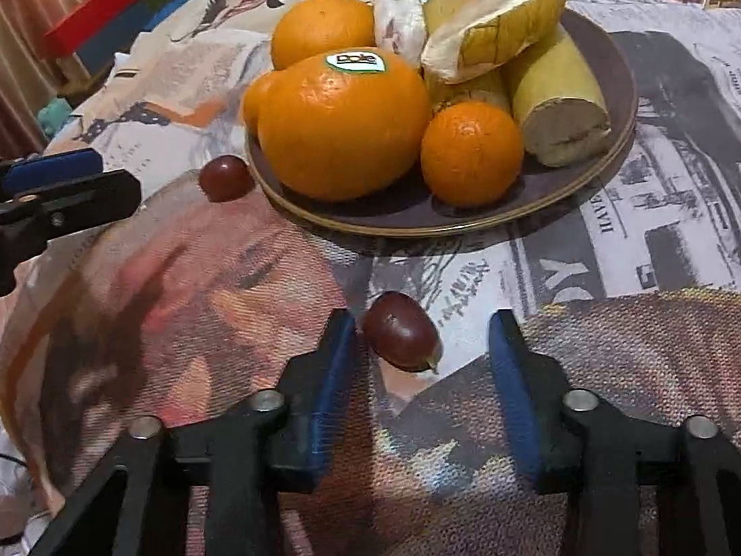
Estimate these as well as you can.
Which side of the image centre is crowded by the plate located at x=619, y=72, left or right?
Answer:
right
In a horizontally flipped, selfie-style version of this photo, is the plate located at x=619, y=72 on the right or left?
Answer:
left
